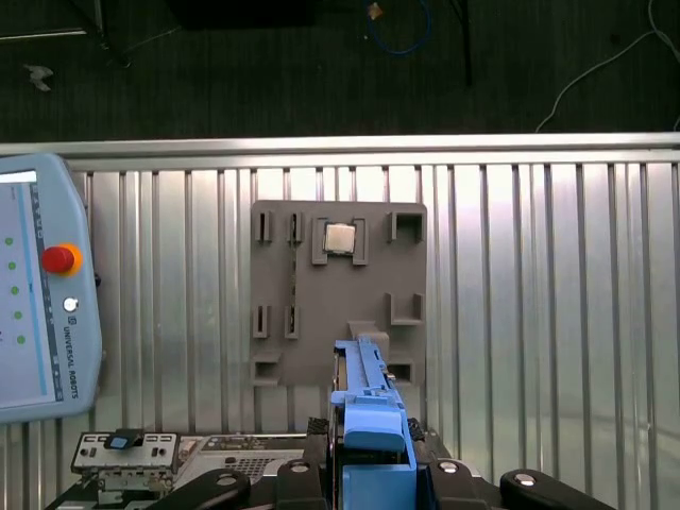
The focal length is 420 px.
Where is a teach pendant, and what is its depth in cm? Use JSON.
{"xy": [43, 308], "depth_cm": 46.2}
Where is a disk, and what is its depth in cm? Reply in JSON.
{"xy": [367, 408], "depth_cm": 12.0}
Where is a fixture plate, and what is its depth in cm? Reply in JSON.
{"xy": [340, 299], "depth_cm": 49.4}
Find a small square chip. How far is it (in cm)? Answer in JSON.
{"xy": [338, 239], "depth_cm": 48.4}
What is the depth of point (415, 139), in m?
0.508
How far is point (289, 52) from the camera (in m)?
1.335
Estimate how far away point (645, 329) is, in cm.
51.0
